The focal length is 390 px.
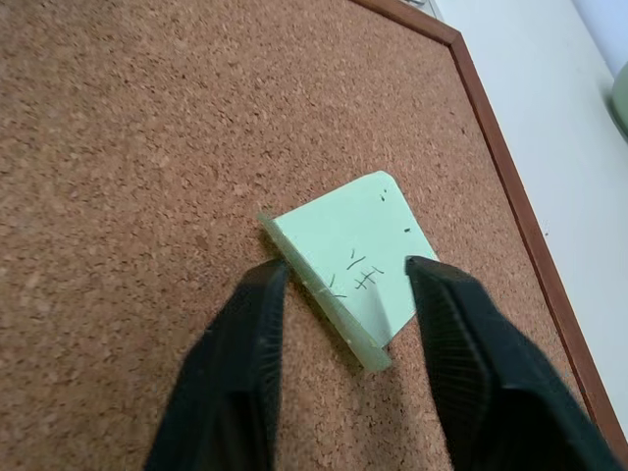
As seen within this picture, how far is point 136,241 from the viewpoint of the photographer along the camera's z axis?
0.301 feet

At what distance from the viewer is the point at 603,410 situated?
0.555ft

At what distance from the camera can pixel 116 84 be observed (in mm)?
104

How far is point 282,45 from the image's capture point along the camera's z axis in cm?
14.8

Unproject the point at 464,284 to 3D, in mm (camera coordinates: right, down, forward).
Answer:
(31, 10, 75)

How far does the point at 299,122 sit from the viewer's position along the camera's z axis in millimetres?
137

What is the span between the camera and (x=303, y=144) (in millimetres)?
134

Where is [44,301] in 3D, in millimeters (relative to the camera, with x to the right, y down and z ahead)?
(-54, 14, 77)

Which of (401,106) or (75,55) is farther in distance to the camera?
(401,106)

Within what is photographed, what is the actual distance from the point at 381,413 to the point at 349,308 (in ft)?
0.101

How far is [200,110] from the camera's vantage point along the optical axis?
0.116 meters

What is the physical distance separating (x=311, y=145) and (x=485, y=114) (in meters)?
0.136

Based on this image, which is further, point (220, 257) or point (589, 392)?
point (589, 392)

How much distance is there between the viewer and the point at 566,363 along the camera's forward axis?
17.1 cm

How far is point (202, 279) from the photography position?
9.7 centimetres

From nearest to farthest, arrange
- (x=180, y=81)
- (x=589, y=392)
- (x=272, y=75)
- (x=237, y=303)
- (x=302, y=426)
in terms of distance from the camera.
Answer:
(x=237, y=303) < (x=302, y=426) < (x=180, y=81) < (x=272, y=75) < (x=589, y=392)

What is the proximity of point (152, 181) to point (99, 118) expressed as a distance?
0.021 metres

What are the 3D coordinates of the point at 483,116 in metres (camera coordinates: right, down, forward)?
(0.099, -0.068, 0.217)

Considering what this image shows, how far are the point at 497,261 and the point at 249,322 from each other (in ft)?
0.455

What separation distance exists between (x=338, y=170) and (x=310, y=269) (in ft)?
0.143

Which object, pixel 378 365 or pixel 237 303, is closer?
pixel 237 303

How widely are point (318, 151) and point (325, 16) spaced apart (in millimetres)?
79

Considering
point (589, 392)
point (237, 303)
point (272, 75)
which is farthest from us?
point (589, 392)
